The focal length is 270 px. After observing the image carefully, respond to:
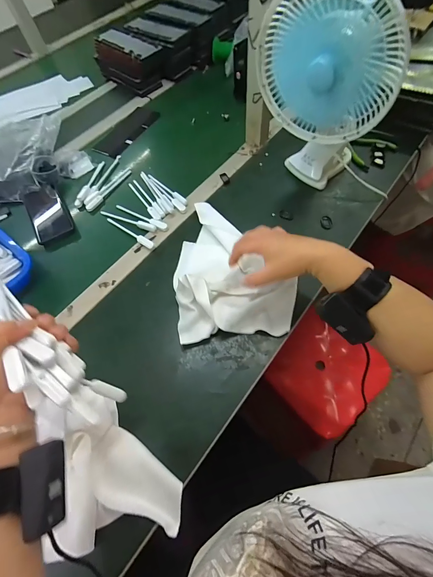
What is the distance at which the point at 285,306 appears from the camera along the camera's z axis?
0.45 m

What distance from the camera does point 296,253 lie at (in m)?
0.36

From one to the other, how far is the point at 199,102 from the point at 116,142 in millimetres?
260

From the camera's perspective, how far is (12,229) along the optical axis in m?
0.60

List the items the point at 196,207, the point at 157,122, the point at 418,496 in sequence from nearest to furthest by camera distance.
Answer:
the point at 418,496 → the point at 196,207 → the point at 157,122

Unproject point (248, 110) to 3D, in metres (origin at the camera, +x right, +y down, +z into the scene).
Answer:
(0.070, -0.393, 0.603)

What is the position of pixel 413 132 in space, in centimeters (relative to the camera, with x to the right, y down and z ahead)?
(42.9, -34.1, 59.8)

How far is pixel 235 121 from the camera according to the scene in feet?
2.40

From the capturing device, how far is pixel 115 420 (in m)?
0.39

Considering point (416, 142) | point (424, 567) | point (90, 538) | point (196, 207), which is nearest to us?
point (424, 567)

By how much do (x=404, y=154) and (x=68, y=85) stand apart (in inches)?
39.04

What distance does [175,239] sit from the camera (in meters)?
0.54

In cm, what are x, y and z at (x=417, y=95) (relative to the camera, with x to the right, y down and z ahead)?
(49.5, -47.5, 67.4)

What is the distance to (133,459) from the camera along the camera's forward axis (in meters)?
0.36

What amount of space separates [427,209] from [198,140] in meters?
0.80

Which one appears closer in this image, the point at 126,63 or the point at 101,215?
the point at 101,215

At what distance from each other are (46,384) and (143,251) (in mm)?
318

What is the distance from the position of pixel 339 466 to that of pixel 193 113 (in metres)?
1.26

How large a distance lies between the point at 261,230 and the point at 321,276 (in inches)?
4.78

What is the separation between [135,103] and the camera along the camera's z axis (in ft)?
2.61

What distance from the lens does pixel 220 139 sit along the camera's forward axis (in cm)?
72.5

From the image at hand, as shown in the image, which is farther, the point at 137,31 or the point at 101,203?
the point at 137,31
